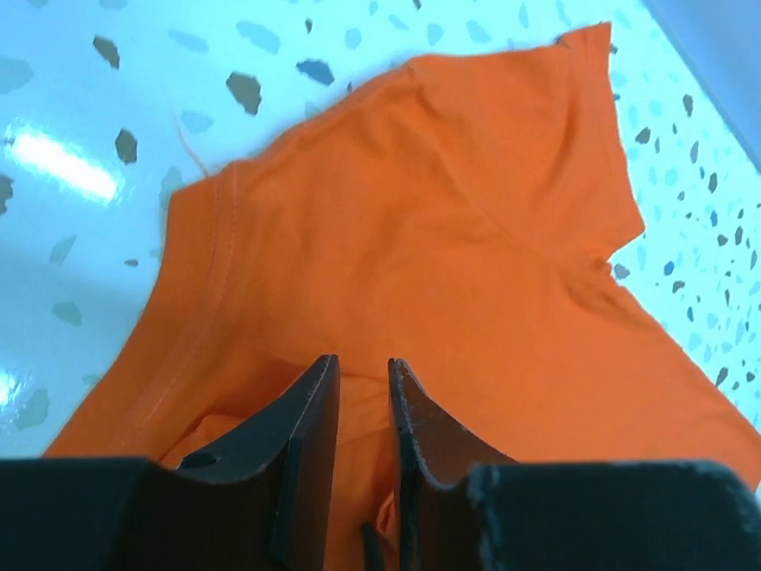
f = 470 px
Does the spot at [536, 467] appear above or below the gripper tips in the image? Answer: In the image, the spot at [536, 467] is below the gripper tips.
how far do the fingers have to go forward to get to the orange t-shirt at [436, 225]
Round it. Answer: About 13 centimetres along the axis.
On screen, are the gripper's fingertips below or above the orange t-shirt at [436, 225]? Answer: The gripper's fingertips appear below the orange t-shirt at [436, 225] in the picture.
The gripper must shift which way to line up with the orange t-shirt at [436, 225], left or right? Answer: Right, that's it.
